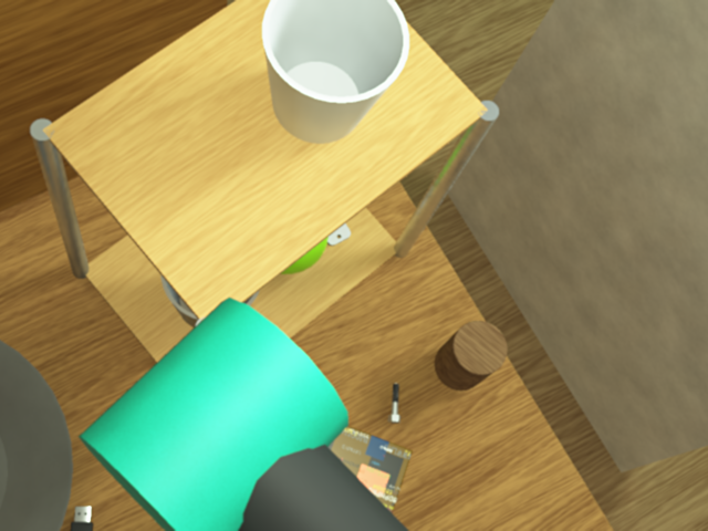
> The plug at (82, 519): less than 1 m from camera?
yes
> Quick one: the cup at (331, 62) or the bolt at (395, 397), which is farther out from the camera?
bolt
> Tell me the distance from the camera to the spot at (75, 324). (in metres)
0.891
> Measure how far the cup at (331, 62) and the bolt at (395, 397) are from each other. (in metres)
0.336
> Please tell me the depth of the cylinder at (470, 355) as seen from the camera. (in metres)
0.866
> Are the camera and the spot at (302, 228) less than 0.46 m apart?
no
